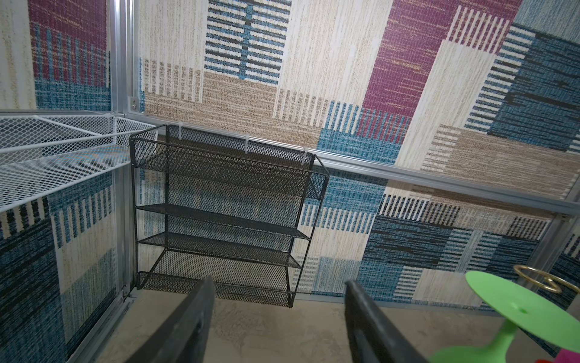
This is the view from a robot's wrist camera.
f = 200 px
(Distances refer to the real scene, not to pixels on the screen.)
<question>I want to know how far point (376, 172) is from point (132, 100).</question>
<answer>55.4cm</answer>
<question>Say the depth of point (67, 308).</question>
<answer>37.2cm</answer>
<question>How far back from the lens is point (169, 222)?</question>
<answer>49.9cm</answer>
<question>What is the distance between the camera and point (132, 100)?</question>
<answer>41.8cm</answer>
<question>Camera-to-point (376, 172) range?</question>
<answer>48.1cm</answer>
